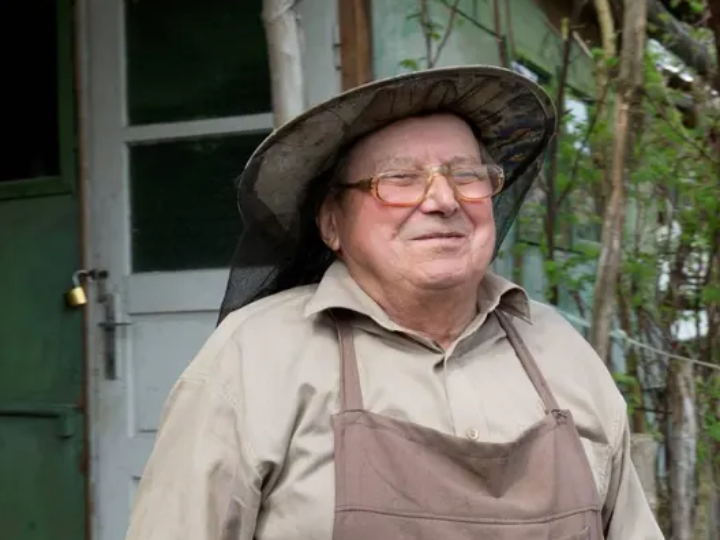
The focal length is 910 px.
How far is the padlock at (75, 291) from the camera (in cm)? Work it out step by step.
Edge pixels: (76, 270), (77, 308)
Actual size ≈ 14.6 cm
Size in the image = sqrt((77 - 76)^2 + (308 - 270)^2) = 38 px
Distance from the camera = focal length * actual size / size in the image = 910 * 14.6 / 38 = 349.6 cm
